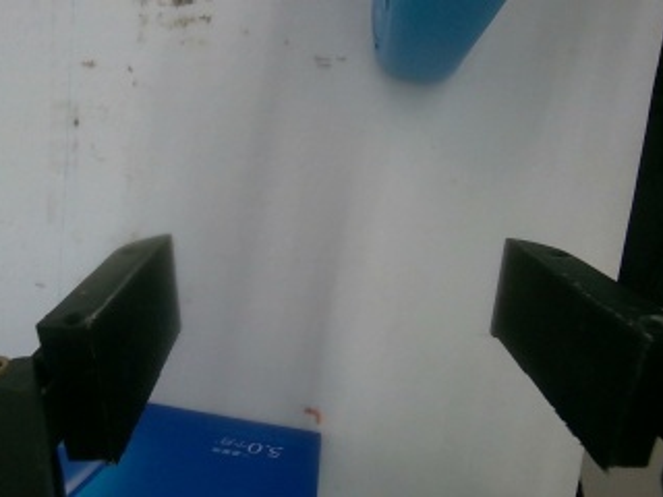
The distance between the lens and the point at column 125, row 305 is 3.0 inches.
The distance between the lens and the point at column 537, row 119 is 9.2 inches.
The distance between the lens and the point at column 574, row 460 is 9.8 inches.
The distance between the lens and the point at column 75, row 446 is 2.8 inches.
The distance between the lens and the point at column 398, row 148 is 9.2 inches.
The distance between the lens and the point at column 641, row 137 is 9.2 inches.
